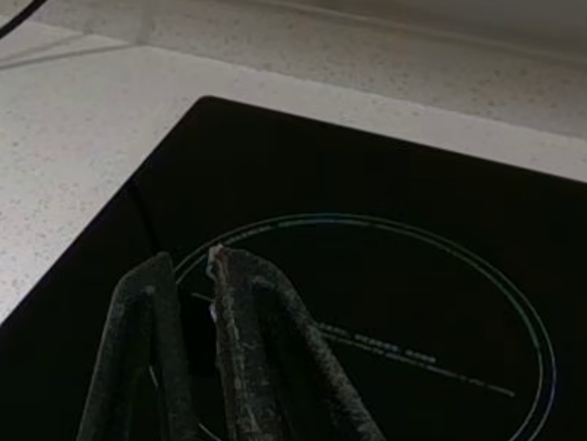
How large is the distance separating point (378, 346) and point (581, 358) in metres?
0.09

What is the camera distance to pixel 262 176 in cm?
54.2

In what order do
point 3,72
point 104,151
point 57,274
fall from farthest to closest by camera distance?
point 3,72
point 104,151
point 57,274

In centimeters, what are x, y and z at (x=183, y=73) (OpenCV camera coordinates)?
(-7.3, -9.6, 63.3)

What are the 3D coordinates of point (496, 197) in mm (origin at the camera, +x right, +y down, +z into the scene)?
(107, -11, 540)

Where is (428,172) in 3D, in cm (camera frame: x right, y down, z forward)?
(7.3, -2.6, 55.4)

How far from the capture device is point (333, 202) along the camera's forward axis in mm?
528

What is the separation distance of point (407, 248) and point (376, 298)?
0.04 m

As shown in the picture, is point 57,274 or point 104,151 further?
point 104,151

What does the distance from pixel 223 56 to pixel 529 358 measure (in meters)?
0.30

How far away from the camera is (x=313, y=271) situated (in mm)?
483

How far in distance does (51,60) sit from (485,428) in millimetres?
389

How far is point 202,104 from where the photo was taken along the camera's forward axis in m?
0.60

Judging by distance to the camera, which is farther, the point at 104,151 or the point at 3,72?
the point at 3,72

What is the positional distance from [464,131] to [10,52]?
30.7cm

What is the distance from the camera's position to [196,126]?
0.58 metres

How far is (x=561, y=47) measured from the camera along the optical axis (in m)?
0.59

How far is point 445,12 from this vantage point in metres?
0.60

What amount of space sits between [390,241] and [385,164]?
6.7 cm

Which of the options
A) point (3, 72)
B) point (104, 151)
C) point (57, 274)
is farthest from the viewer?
point (3, 72)

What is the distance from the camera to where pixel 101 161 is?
1.818 ft

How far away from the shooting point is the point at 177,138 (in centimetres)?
57.2
